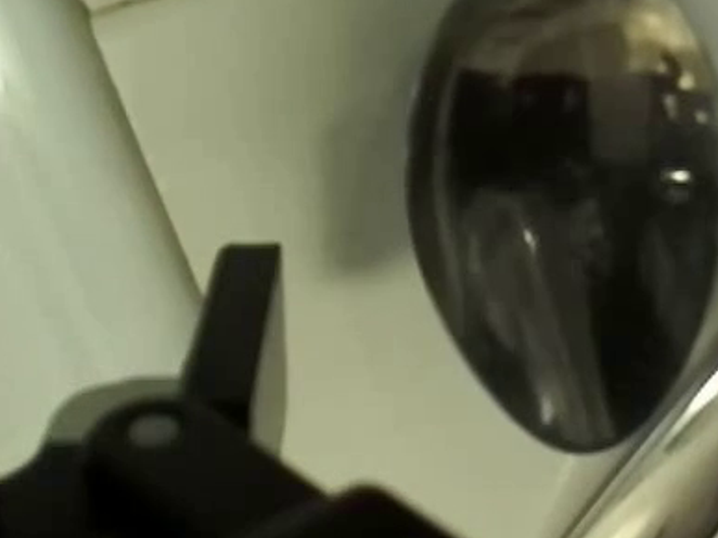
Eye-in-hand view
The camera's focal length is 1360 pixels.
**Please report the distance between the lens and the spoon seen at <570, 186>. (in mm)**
144

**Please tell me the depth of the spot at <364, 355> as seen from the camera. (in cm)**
18.2

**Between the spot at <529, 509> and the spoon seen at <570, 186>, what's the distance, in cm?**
6.5

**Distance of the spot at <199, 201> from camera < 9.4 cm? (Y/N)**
N

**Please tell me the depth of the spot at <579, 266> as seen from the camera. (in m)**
0.147

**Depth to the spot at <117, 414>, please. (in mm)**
118

